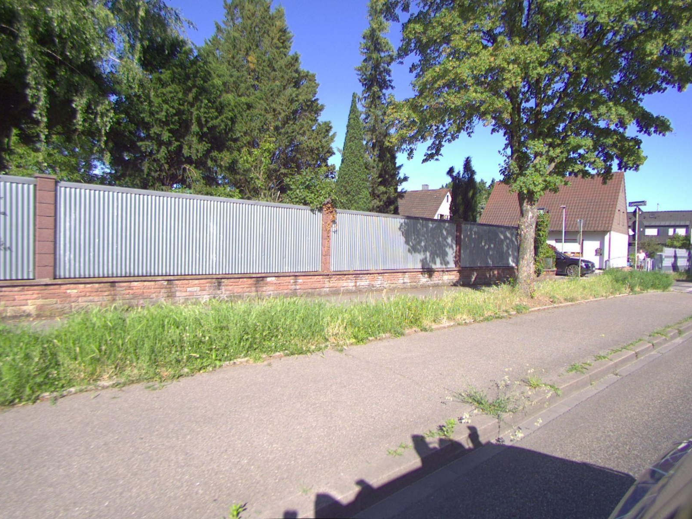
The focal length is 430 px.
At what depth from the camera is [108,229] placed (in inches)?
289

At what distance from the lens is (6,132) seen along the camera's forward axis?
9726 millimetres

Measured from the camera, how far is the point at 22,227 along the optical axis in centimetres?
649

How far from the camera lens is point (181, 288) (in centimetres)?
834

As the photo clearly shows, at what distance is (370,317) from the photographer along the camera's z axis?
694 cm

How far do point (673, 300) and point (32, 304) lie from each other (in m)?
16.3

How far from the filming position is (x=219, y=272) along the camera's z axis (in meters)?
8.98

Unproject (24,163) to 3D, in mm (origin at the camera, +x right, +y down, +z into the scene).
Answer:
(-15153, -4371, 19264)

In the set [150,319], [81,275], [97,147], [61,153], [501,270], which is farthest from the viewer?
[61,153]

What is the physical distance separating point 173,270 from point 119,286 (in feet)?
3.43

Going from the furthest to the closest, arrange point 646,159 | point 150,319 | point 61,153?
point 61,153 → point 646,159 → point 150,319

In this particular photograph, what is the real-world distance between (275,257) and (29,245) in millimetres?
4828

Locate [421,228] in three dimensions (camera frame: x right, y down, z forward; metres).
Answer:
(2.35, -0.96, 13.75)

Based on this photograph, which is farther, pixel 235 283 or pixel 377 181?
pixel 377 181

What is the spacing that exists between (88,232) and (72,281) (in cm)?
86

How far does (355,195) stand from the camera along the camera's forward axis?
12.5m

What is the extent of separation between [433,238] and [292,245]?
5.75 metres

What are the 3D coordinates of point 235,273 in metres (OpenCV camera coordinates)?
(-2.40, 0.29, 9.15)

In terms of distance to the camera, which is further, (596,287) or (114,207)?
(596,287)

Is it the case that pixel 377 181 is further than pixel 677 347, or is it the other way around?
pixel 377 181

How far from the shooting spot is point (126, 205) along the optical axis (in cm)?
764

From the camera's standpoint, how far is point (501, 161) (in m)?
11.8

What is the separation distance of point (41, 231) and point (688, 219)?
8122 centimetres
